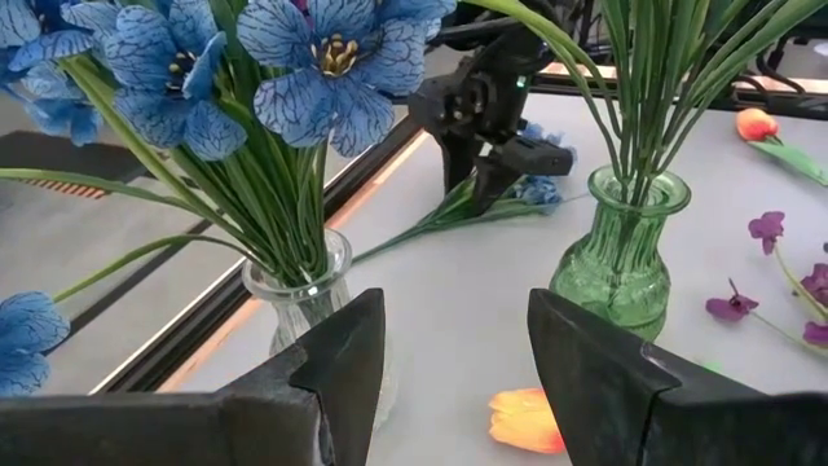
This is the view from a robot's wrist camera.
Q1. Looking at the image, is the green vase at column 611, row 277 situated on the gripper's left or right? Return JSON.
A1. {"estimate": "right"}

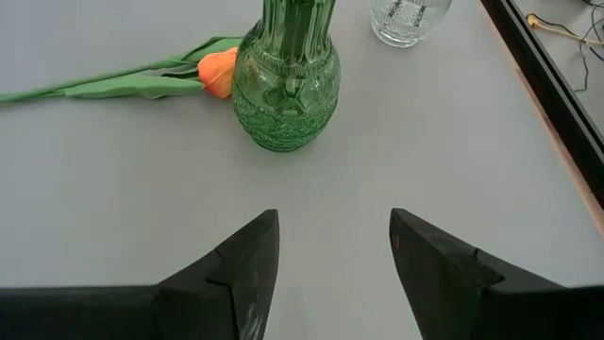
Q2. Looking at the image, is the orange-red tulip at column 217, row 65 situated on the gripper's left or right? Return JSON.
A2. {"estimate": "left"}

